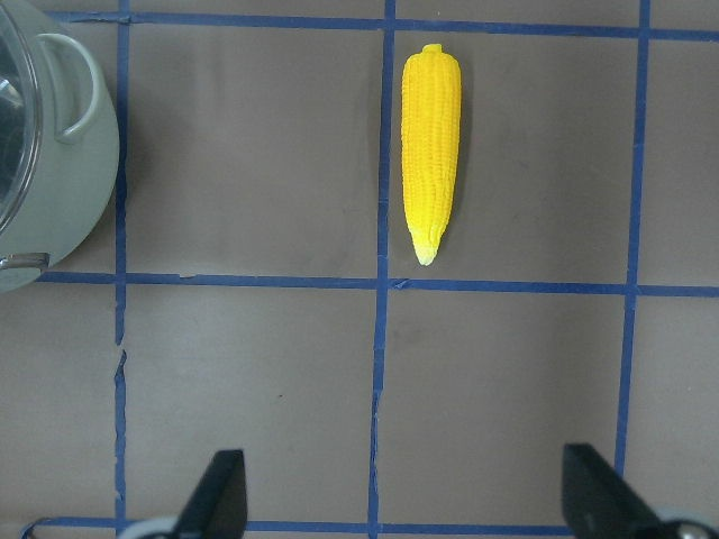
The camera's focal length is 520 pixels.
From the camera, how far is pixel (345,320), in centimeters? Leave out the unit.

49.2

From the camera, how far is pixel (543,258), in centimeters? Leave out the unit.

49.1

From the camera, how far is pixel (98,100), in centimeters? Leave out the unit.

35.8

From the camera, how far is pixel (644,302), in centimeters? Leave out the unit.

49.5

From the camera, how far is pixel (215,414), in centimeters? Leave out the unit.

49.6

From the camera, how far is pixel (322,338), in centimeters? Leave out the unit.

49.3

